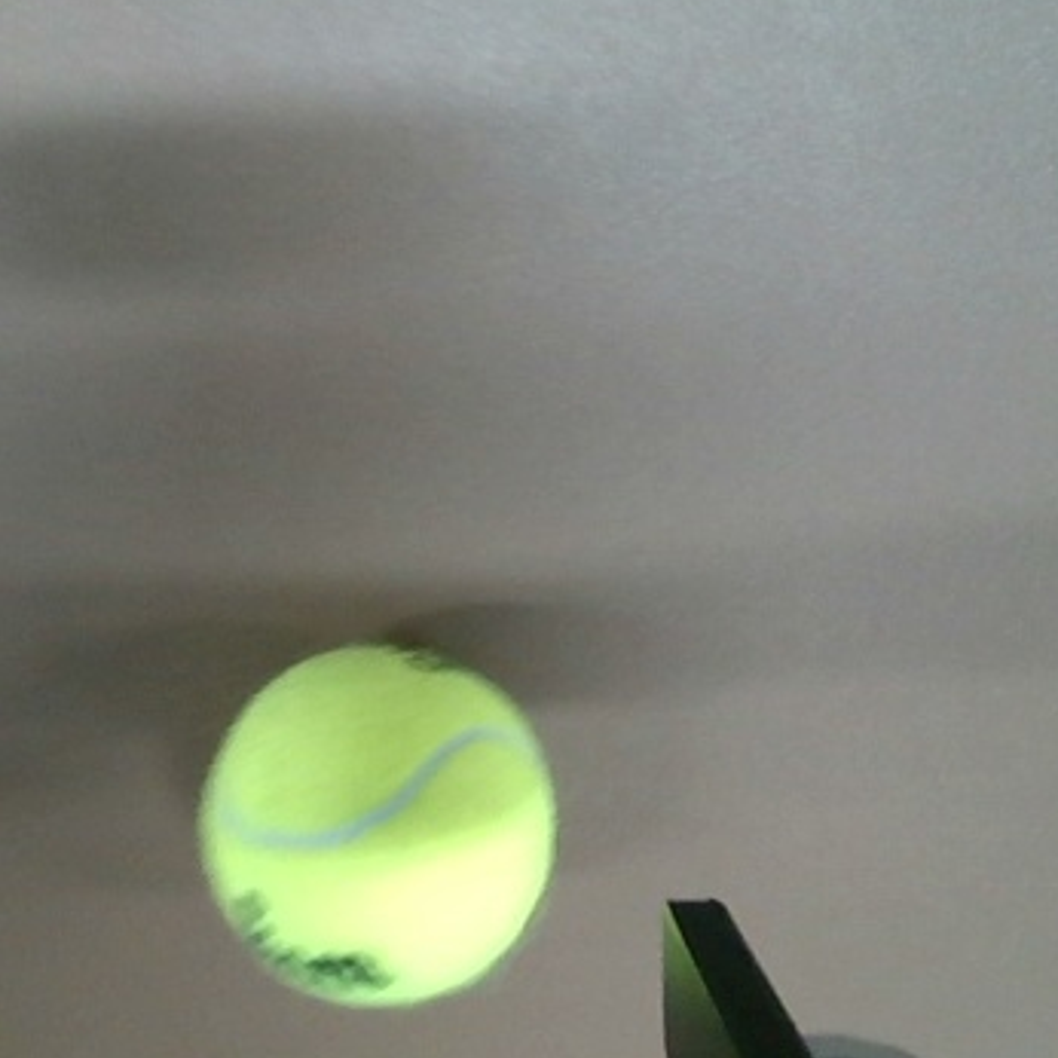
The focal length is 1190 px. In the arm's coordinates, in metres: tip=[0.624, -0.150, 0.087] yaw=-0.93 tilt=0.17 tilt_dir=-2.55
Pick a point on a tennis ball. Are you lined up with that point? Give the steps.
Tennis ball: pixel (377, 824)
Spot straight below the gripper: (332, 767)
Offset right in the picture ~ 0.008 m
Offset up in the picture ~ -0.008 m
Picture right, in the arm's axes = (cos(yaw), sin(yaw)) = (cos(-0.93), sin(-0.93)) = (0.598, -0.802)
Picture up, in the arm's axes = (-sin(yaw), cos(yaw)) = (0.802, 0.598)
Move = offset right * picture right + offset up * picture up = 0.008 * (0.598, -0.802) + (-0.008) * (0.802, 0.598) = (-0.002, -0.011) m
New position = tip + move = (0.624, -0.150) + (-0.002, -0.011) = (0.622, -0.161) m
Length of the move = sqrt((-0.002)**2 + (-0.011)**2) = 0.011 m
Lined up (within 0.02 m)? 0.011 < 0.02, so yes
